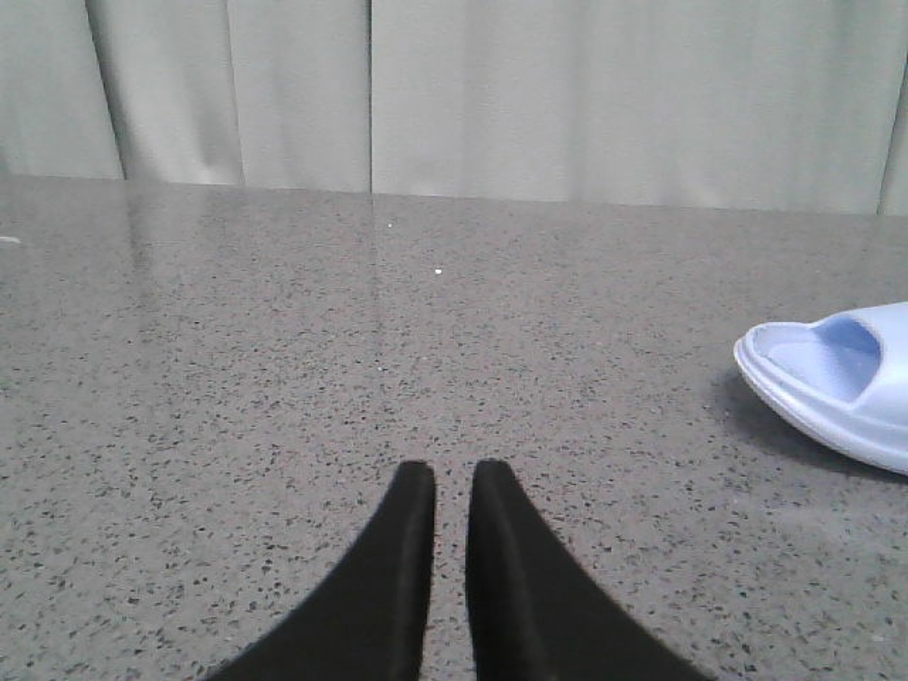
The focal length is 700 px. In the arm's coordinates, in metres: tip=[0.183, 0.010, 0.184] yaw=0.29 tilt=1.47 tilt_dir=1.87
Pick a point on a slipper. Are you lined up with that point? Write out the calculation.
Slipper: at (836, 376)
Going straight down, the gripper lands: below the image
Error right in the image ≈ 0.159 m
Error up in the image ≈ 0.157 m
Image right, in the arm's axes = (cos(yaw), sin(yaw)) = (cos(0.29), sin(0.29)) = (0.958, 0.286)
Image up, in the arm's axes = (-sin(yaw), cos(yaw)) = (-0.286, 0.958)
Move = error right · image right + error up · image up = 0.159 · (0.958, 0.286) + 0.157 · (-0.286, 0.958) = (0.107, 0.196) m
Target = tip + move = (0.183, 0.010) + (0.107, 0.196) = (0.290, 0.206) m
Distance to move = √(0.107² + 0.196²) = 0.223 m
Lined up (within 0.02 m)? 0.223 ≥ 0.02, so no
